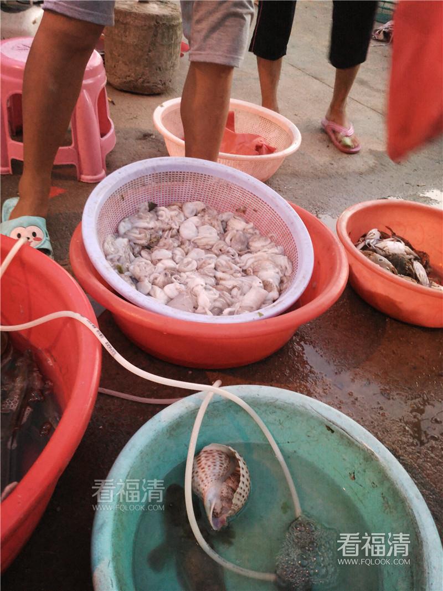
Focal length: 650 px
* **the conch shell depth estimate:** 0.92 m
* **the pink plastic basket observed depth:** 1.75 m
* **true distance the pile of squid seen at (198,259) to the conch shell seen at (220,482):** 0.47 m
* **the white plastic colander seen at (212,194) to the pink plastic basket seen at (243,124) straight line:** 0.50 m
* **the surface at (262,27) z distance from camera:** 1.73 m
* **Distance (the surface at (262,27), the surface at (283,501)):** 1.28 m
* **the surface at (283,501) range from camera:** 0.97 m
